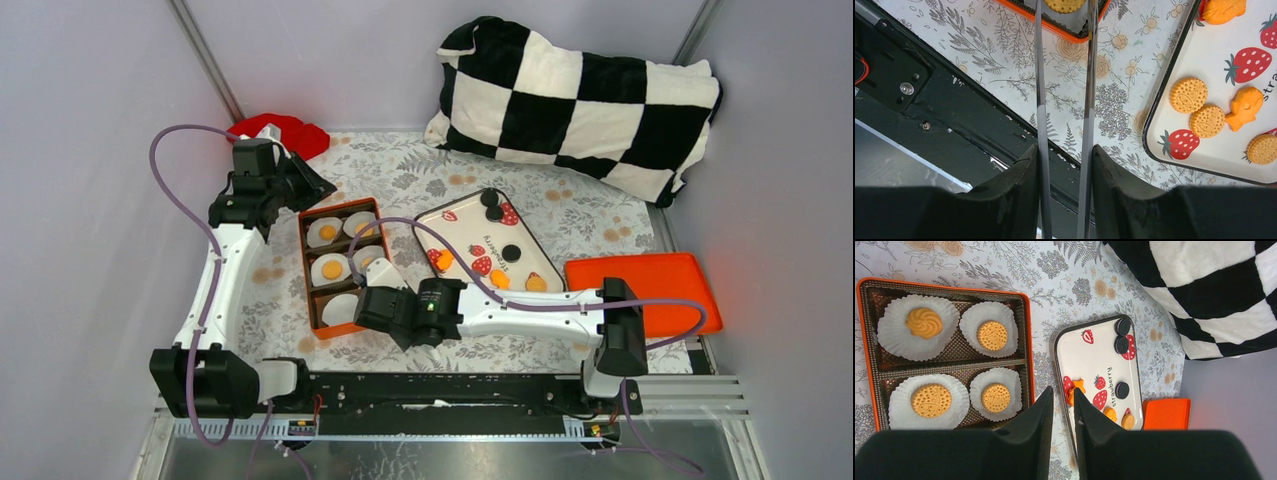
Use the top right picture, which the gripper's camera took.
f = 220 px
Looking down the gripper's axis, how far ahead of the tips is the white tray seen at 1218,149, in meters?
0.094 m more.
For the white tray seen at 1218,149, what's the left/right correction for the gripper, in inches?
Around 9.0 in right.
